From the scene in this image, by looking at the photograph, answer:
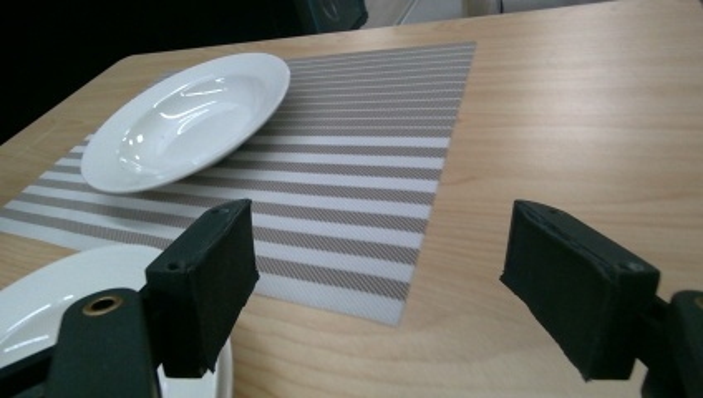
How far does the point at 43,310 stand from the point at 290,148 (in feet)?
0.655

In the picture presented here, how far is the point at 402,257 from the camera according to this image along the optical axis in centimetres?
21.4

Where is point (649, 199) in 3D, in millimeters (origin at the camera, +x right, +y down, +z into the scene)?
(163, 1, 195)

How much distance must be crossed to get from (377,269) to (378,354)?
49 mm

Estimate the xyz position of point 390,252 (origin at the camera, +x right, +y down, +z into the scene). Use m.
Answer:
(0.024, 0.033, 0.218)

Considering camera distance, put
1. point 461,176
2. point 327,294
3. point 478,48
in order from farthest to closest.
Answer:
point 478,48, point 461,176, point 327,294

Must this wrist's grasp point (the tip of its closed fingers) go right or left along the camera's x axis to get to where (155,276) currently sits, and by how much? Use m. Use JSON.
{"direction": "left", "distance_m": 0.044}

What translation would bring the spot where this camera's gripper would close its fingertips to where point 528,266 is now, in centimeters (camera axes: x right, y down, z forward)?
(3.3, 0.9, -2.8)

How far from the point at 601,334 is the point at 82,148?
21.12 inches

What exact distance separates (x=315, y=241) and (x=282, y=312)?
0.051 meters

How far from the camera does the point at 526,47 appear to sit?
12.77 inches

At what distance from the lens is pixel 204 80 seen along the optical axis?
0.403m

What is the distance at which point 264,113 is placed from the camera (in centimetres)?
31.1

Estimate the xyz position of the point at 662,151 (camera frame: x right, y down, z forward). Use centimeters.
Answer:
(18.5, -2.8, 21.3)

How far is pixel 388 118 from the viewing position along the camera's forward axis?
0.309 metres

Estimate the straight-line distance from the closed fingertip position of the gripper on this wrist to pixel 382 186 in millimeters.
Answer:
146

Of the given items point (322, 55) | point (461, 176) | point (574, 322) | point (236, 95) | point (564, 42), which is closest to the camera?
point (574, 322)

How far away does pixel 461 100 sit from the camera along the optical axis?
0.981 feet

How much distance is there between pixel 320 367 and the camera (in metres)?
0.184

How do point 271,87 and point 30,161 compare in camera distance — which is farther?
point 30,161

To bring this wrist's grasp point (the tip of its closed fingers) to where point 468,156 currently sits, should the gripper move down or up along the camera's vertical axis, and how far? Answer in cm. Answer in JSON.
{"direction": "up", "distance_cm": 3.6}

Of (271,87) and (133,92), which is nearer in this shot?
(271,87)

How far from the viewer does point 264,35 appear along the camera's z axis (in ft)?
4.714

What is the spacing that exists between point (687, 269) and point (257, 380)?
0.216 meters

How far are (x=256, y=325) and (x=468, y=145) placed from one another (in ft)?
0.616

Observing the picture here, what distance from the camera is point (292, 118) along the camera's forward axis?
353 mm
